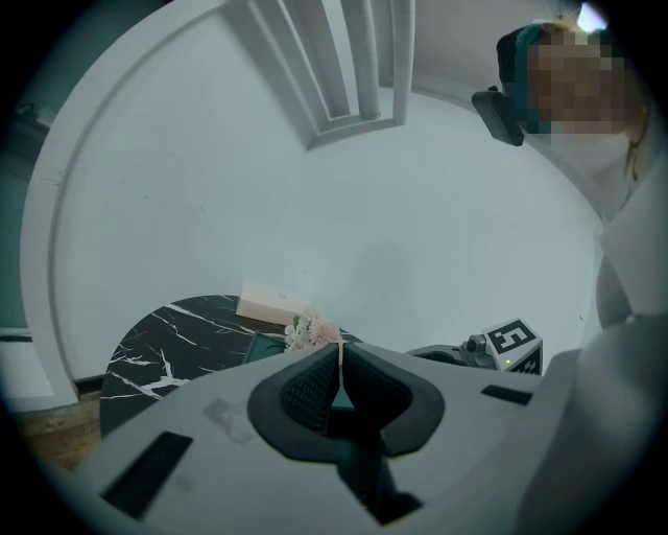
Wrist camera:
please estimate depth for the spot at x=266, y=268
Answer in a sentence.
The spot at x=266, y=268 is at a depth of 83 cm.
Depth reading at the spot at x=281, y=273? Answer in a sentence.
The estimated depth of the spot at x=281, y=273 from the camera is 82 cm.
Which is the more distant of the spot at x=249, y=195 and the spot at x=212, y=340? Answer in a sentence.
When the spot at x=249, y=195 and the spot at x=212, y=340 are compared by camera distance, the farther is the spot at x=249, y=195.
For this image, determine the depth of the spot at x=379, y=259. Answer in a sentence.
The spot at x=379, y=259 lies at roughly 73 cm from the camera.
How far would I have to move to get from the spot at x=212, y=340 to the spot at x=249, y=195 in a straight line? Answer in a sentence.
Measured in 3D, the distance from the spot at x=212, y=340 to the spot at x=249, y=195 is 70 cm.
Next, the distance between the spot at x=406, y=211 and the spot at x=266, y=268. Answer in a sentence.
The spot at x=406, y=211 and the spot at x=266, y=268 are 79 cm apart.
